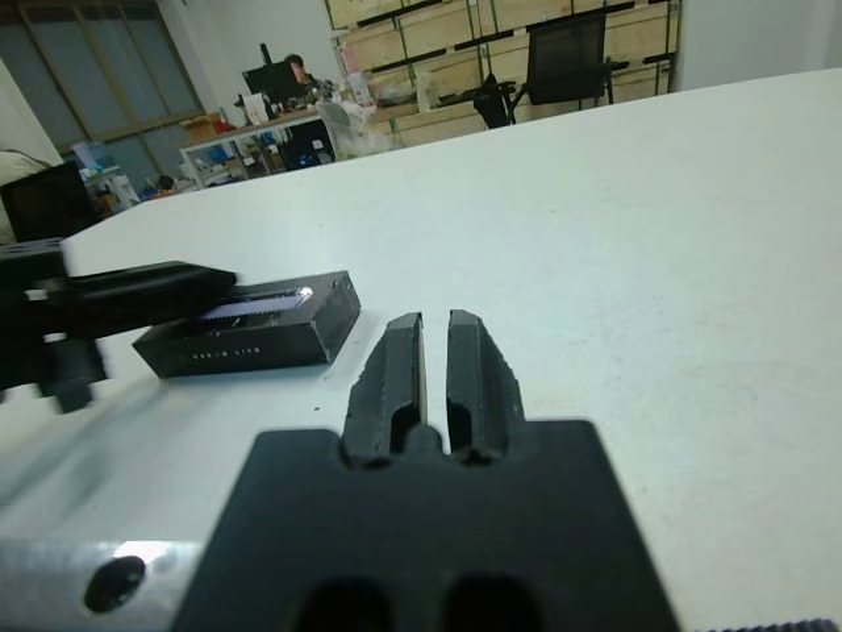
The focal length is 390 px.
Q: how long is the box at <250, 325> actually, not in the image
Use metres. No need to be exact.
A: Maybe 0.13 metres.
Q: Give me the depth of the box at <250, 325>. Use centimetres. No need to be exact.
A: About 21 centimetres.
